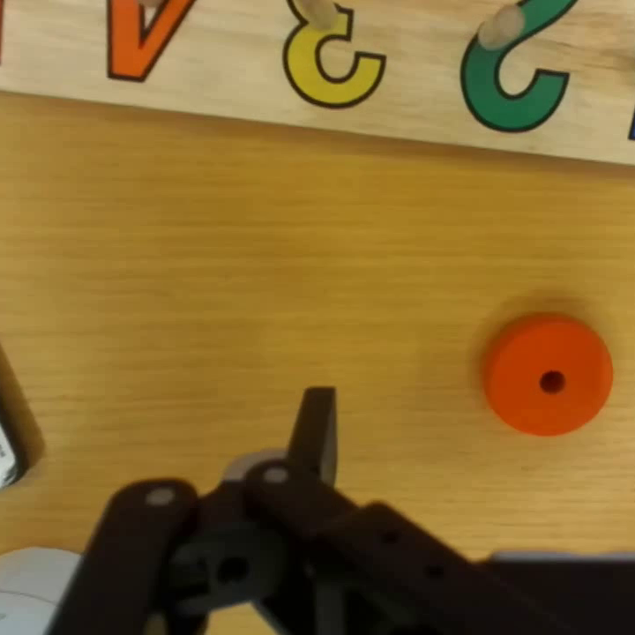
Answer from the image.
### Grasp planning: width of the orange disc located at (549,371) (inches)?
about 1.5 in

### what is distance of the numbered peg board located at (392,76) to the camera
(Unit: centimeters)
about 15.9 cm

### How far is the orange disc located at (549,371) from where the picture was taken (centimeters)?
about 19.0 cm

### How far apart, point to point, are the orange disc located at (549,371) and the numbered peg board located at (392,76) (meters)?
about 0.093 m

